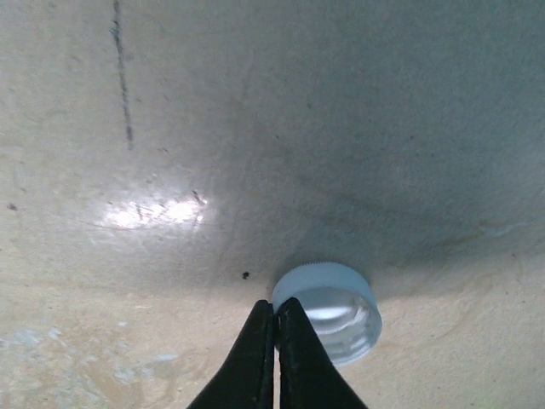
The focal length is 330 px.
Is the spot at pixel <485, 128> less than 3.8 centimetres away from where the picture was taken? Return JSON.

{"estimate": false}

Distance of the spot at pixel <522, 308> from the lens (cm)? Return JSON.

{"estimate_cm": 9.8}

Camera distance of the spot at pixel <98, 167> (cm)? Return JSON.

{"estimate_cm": 8.6}

